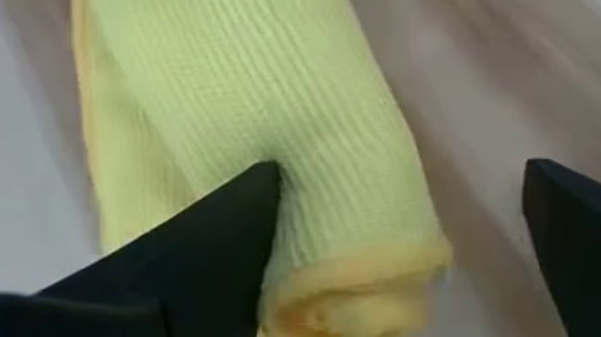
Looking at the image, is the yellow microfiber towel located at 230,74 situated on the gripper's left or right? Left.
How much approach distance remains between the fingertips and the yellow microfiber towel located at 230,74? 1.6cm.
